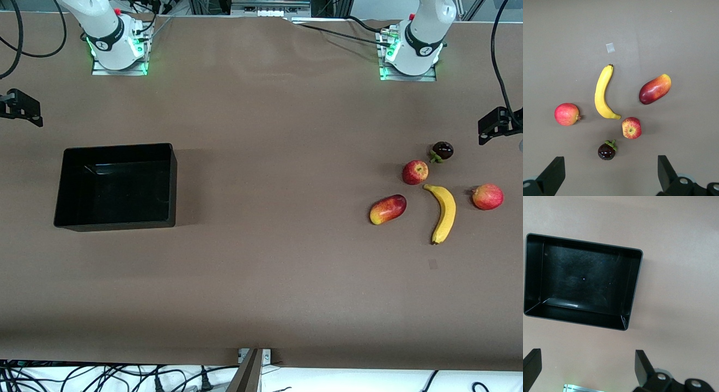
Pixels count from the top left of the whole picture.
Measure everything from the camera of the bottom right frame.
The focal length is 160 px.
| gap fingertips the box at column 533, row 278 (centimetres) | 41.1 |
